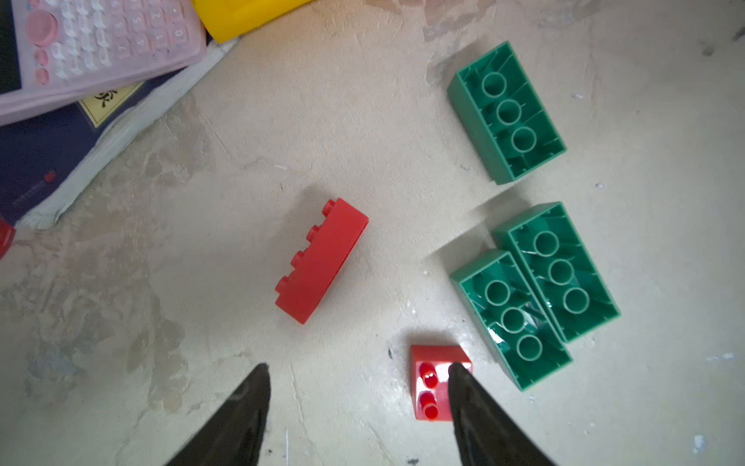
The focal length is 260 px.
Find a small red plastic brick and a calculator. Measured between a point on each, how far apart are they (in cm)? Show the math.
Small red plastic brick: pixel (316, 264), depth: about 13.8 cm
Calculator: pixel (78, 49), depth: about 15.3 cm
Offset in the image plane: about 18.4 cm
Depth offset = 15.3 - 13.8 = 1.5 cm
Straight-line distance = sqrt(offset in the image plane^2 + depth offset^2) = sqrt(18.4^2 + 1.5^2) = 18.5 cm
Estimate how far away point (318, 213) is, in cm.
17.0
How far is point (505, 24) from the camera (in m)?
0.162
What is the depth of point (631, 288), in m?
0.157
